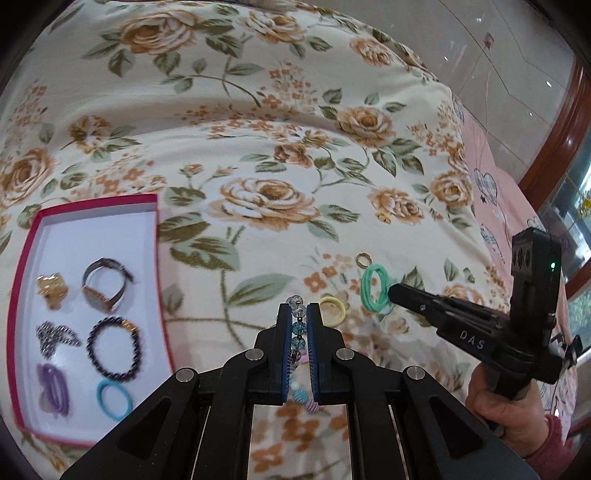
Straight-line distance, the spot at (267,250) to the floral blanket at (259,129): 12.3 inches.
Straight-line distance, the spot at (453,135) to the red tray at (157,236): 31.7 inches.
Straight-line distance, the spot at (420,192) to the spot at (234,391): 25.8 inches.
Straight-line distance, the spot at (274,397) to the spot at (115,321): 8.0 inches.
